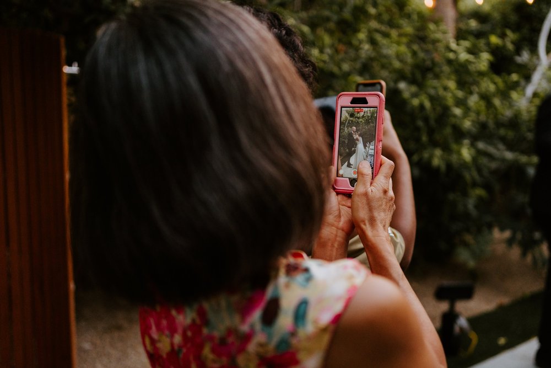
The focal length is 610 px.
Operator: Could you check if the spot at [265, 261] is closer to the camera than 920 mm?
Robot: Yes.
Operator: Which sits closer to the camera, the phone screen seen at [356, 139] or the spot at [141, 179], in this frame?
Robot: spot at [141, 179]
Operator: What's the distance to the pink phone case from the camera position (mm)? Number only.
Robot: 887
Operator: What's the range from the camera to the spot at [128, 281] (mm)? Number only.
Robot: 620
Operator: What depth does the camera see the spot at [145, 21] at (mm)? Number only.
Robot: 620
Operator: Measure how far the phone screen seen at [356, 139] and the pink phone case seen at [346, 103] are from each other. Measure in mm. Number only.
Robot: 56
